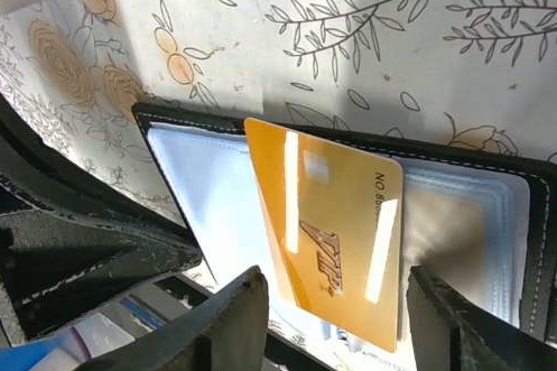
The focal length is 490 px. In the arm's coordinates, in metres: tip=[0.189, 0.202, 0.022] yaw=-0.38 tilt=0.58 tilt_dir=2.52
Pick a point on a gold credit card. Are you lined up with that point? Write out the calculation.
Gold credit card: at (331, 185)
Where the gripper would land: (358, 251)
Gap right in the image ≈ -0.011 m
Gap up in the image ≈ 0.022 m
Image right, in the arm's axes = (cos(yaw), sin(yaw)) = (cos(-0.38), sin(-0.38)) = (0.929, -0.371)
Image up, in the arm's axes = (-sin(yaw), cos(yaw)) = (0.371, 0.929)
Move = gap right · image right + gap up · image up = -0.011 · (0.929, -0.371) + 0.022 · (0.371, 0.929) = (-0.002, 0.025) m
Target = tip + move = (0.189, 0.202) + (-0.002, 0.025) = (0.187, 0.227) m
Distance to move = √((-0.002)² + 0.025²) = 0.025 m
Lined up (within 0.02 m)? 0.025 ≥ 0.02, so no
